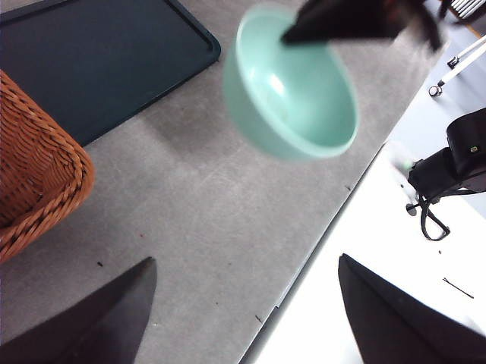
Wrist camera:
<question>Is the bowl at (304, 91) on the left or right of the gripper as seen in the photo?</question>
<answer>right</answer>
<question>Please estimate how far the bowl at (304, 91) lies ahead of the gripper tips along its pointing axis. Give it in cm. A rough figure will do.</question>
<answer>25 cm</answer>
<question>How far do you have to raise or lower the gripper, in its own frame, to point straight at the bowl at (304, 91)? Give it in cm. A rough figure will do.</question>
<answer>4 cm up</answer>
